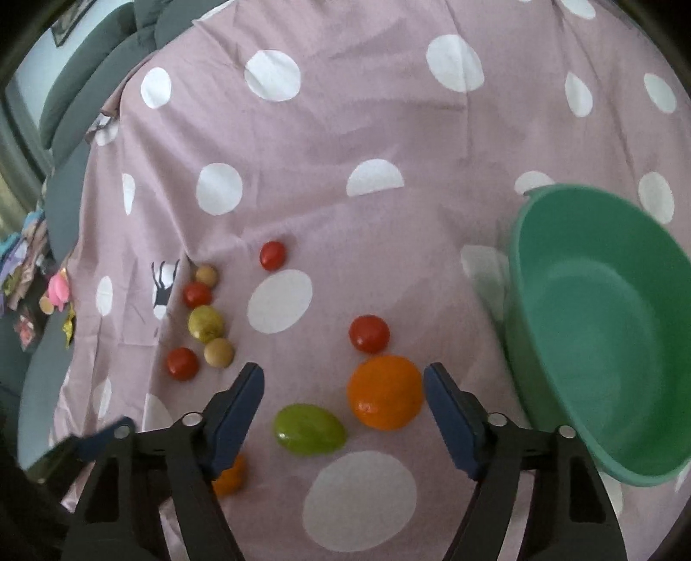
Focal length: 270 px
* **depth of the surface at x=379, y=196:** 24.9 cm
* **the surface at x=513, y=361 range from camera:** 12.4 cm
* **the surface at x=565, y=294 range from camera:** 16.3 cm
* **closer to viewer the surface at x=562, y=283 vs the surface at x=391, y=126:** the surface at x=562, y=283
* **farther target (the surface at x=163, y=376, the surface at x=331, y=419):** the surface at x=163, y=376
